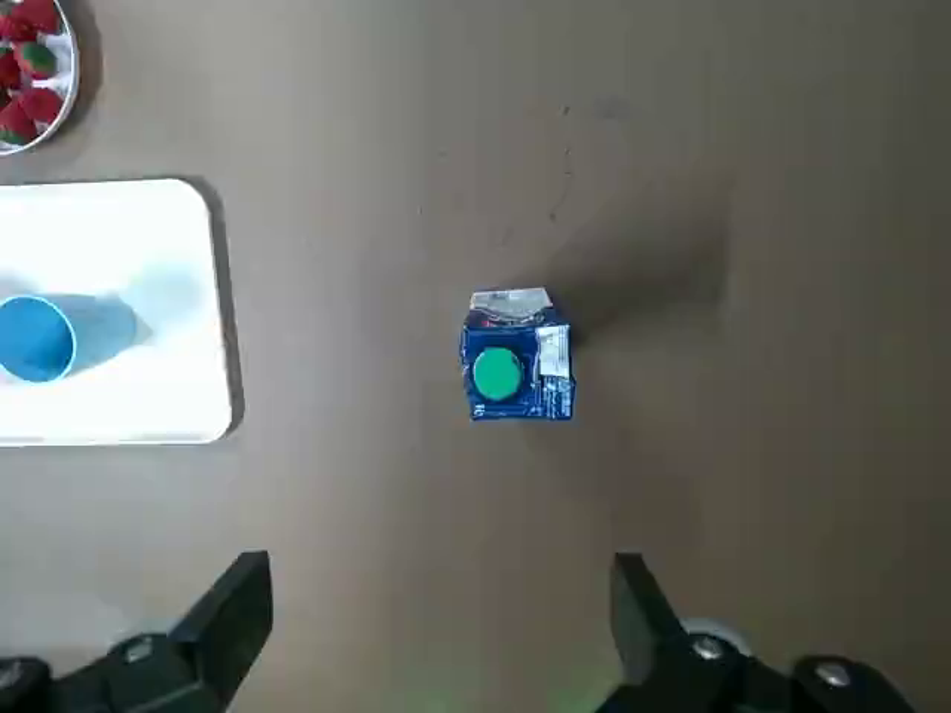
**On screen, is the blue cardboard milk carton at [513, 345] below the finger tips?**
No

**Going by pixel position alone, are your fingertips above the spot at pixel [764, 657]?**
Yes

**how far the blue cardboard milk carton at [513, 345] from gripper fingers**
Roughly 24.2 cm

